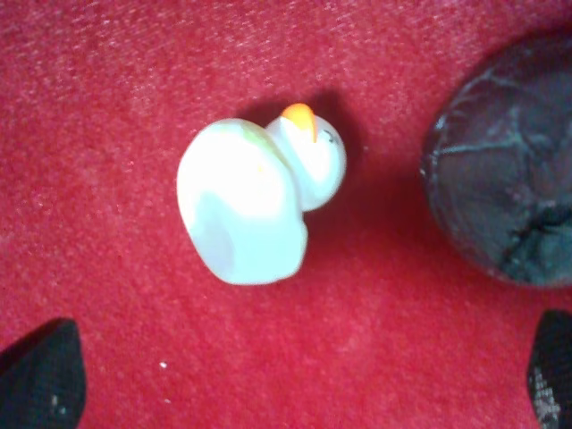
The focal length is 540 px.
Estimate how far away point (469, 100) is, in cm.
12.2
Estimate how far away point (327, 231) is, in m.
0.17
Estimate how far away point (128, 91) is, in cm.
15.8
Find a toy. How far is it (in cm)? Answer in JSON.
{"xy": [248, 179], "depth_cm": 13.3}
